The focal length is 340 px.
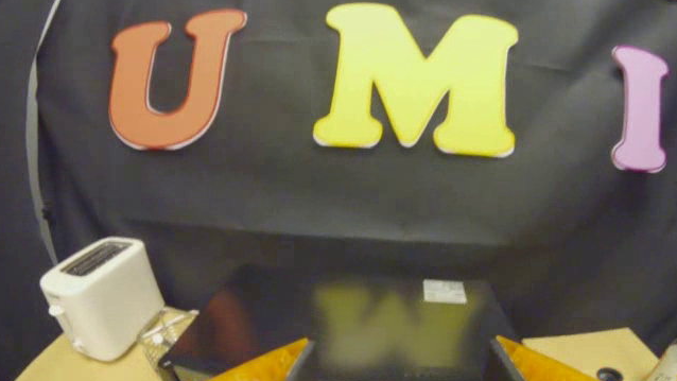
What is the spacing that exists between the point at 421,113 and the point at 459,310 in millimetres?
372

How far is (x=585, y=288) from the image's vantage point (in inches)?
21.86

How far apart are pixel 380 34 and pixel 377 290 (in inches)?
18.58

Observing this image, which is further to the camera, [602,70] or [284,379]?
[602,70]

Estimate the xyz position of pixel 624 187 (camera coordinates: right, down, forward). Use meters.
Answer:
(0.560, -0.019, 0.504)

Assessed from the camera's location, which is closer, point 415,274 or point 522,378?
point 522,378

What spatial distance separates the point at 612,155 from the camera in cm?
49.5

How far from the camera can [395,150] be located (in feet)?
1.847

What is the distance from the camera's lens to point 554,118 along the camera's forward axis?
0.513m

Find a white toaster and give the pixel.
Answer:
[101,295]

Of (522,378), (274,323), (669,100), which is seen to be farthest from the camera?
(669,100)

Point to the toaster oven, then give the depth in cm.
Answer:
(375, 377), 22.6 cm

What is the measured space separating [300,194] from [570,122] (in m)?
0.511

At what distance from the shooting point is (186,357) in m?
0.237

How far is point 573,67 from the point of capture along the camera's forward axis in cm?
49.2

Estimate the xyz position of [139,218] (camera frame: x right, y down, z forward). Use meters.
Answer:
(-0.426, 0.056, 0.629)

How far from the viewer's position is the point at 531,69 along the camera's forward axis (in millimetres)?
510

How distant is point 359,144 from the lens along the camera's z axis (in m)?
0.567

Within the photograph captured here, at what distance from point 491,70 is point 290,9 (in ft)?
1.264
